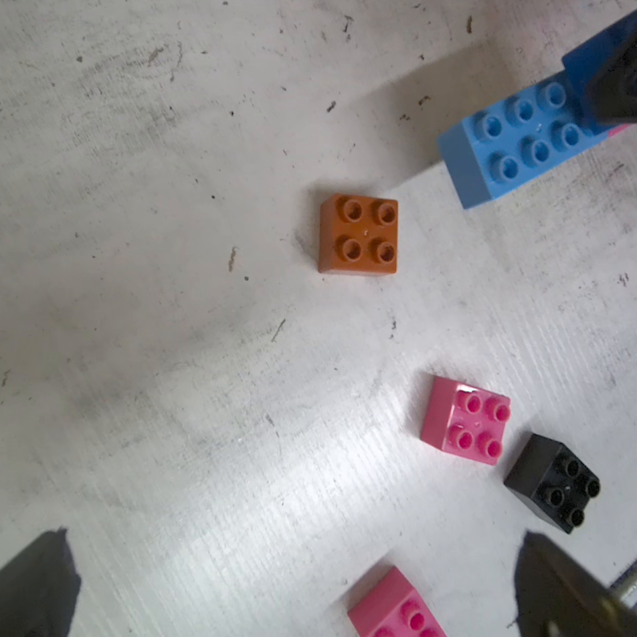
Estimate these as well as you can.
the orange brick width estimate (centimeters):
3.5
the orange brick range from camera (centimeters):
19.8
